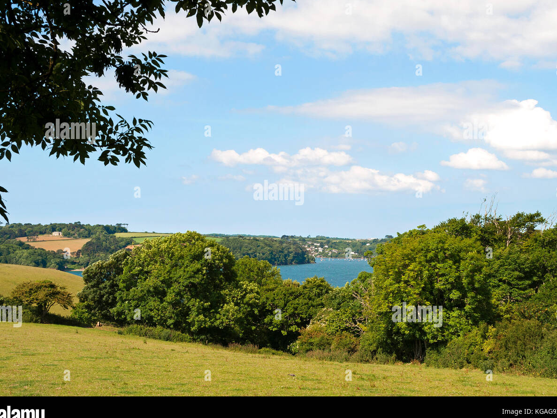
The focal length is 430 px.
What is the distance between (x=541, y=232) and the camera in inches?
1841

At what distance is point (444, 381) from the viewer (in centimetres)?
1975

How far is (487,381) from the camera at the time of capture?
20.2 meters

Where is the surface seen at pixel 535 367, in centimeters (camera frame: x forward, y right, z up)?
(2568, 1533, -942)

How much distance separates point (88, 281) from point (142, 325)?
11.6m

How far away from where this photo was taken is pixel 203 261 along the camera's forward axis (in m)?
48.3

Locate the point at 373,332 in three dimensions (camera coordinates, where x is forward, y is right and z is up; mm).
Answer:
(37290, 8233, -10695)

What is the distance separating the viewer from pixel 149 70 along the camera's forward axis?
25.3 feet

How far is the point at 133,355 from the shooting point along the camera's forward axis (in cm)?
2492

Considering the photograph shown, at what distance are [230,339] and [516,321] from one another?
102 ft

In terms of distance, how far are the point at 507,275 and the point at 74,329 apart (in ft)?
137

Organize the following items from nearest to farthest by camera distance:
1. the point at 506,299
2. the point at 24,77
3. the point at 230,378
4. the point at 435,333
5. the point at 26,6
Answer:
the point at 24,77 < the point at 26,6 < the point at 230,378 < the point at 435,333 < the point at 506,299

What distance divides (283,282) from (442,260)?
27153 millimetres

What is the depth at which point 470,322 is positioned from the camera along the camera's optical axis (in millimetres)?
33001

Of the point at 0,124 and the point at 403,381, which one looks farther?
the point at 403,381

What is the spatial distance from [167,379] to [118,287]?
43.3 m

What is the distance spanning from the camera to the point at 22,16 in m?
7.12

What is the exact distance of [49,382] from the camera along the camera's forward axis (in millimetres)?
15164

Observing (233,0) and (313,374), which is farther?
(313,374)

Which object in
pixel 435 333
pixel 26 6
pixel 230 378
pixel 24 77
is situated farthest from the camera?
pixel 435 333

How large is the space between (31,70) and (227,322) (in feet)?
142

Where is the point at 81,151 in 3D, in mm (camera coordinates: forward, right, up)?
(6533, -2960, 857)

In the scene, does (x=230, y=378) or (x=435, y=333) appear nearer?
(x=230, y=378)
